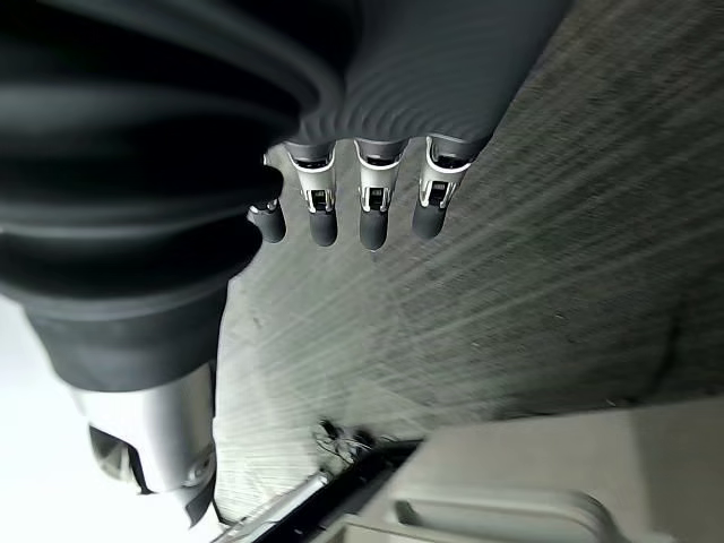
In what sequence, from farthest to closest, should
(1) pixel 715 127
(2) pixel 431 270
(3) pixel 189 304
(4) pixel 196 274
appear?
(2) pixel 431 270 → (1) pixel 715 127 → (3) pixel 189 304 → (4) pixel 196 274

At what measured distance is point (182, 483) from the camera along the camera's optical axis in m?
0.179

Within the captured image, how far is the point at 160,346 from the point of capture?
101mm

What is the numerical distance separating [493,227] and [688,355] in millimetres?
379

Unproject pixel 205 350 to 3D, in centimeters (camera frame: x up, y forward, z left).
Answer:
(-2.1, 13.0, 5.1)

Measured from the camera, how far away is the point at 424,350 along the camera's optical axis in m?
0.965

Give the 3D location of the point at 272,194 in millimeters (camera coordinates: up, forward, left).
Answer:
(18, 66, 14)

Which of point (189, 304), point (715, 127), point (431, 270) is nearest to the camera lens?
point (189, 304)

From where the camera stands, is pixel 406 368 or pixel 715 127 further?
pixel 406 368

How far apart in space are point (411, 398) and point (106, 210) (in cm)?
107.2

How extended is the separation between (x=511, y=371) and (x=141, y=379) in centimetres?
81.5

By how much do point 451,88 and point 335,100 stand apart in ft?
0.070

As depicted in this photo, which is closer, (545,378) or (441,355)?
(545,378)

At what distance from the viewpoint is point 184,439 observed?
15.9 cm

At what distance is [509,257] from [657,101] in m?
0.327

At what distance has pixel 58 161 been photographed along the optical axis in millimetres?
62

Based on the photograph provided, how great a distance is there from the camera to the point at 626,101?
1.812ft

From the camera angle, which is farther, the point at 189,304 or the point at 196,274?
the point at 189,304

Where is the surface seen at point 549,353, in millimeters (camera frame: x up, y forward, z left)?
(-124, 724, -411)

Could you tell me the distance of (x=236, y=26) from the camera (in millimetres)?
42

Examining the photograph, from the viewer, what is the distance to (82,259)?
76 millimetres

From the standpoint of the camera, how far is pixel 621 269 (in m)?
0.604

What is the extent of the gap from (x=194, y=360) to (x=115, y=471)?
0.274 ft
